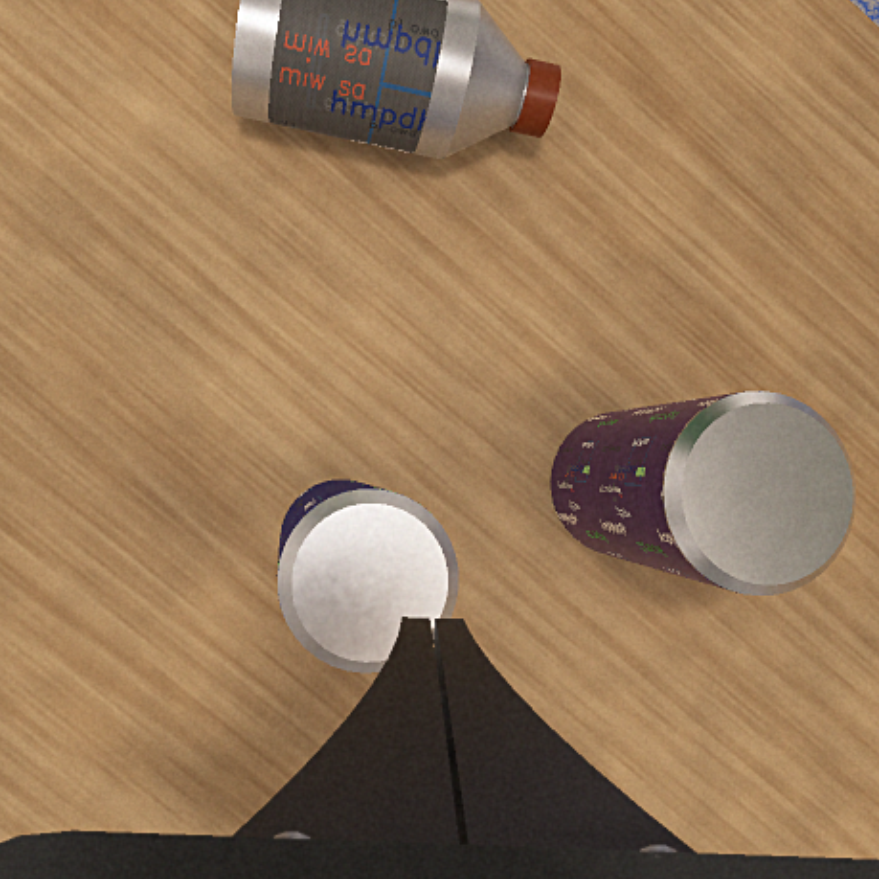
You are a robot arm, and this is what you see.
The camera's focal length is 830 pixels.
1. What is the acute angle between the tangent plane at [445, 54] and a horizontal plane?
11°
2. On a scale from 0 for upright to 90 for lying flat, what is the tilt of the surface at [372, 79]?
52°
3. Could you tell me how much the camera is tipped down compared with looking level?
79°
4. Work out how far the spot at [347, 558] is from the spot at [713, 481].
11.9 centimetres
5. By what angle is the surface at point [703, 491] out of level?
0°
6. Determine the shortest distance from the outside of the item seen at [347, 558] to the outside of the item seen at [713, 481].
7.1 centimetres
